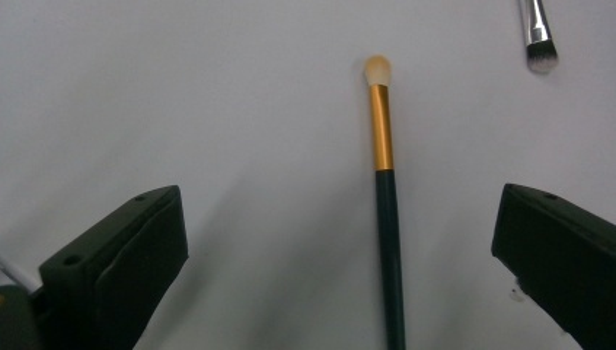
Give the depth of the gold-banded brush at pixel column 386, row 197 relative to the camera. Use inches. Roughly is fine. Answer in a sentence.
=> The z-distance from the camera to the gold-banded brush at pixel column 386, row 197 is 5 inches.
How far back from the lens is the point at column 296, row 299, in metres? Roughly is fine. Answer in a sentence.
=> Looking through the camera, the point at column 296, row 299 is about 0.12 metres away.
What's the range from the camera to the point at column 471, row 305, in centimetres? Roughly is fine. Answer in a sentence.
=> Seen from the camera, the point at column 471, row 305 lies at a depth of 13 centimetres.
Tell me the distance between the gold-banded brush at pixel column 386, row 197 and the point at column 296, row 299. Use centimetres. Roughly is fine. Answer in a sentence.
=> The distance from the gold-banded brush at pixel column 386, row 197 to the point at column 296, row 299 is 5 centimetres.
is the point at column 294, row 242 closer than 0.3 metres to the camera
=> yes
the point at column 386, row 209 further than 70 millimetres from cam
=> yes
